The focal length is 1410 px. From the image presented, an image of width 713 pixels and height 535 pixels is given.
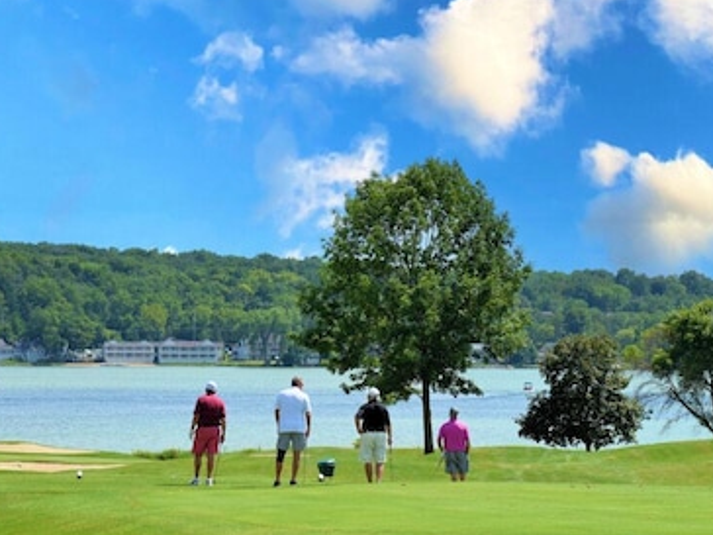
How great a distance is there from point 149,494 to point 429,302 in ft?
106

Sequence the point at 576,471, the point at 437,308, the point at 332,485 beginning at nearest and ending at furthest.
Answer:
the point at 332,485 < the point at 576,471 < the point at 437,308

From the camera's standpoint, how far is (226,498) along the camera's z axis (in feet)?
93.8

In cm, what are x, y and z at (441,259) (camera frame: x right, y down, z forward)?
(382, -35, 6324)

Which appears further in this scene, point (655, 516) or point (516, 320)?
point (516, 320)

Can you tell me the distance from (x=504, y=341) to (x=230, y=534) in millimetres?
39729

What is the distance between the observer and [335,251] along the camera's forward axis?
6330 cm

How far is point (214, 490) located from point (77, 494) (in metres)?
3.04

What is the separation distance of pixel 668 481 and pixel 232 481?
20443 mm

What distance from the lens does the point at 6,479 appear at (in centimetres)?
3828

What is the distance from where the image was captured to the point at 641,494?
30831mm

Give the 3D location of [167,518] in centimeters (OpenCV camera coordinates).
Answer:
(-331, 440, 2503)

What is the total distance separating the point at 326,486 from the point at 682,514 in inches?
371

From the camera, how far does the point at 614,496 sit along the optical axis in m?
30.0

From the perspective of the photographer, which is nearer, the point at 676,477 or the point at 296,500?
the point at 296,500

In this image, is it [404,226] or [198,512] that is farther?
[404,226]

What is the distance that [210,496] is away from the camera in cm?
2918

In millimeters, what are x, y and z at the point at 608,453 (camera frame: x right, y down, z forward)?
(10607, 7846, 59337)

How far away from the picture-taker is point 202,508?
26.4 m

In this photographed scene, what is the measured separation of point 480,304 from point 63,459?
64.0 feet

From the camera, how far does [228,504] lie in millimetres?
27203

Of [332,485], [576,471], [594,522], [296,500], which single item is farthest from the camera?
[576,471]

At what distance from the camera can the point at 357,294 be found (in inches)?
2437
